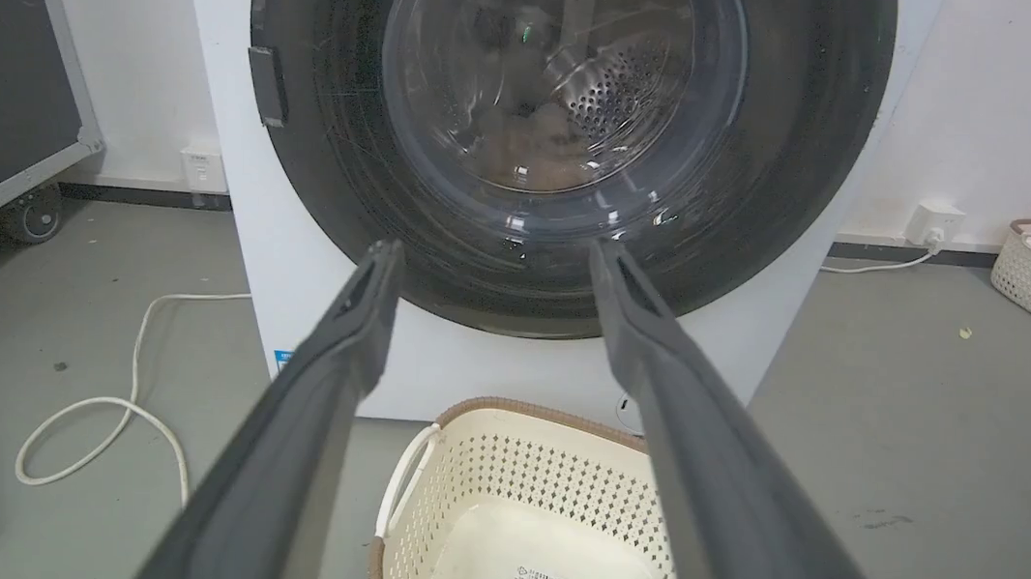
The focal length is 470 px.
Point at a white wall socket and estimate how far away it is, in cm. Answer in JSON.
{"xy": [937, 218], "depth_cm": 103.9}
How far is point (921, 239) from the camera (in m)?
1.07
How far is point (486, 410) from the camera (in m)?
0.51
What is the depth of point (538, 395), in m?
0.60
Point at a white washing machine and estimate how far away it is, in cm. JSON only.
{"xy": [533, 69], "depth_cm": 43.8}
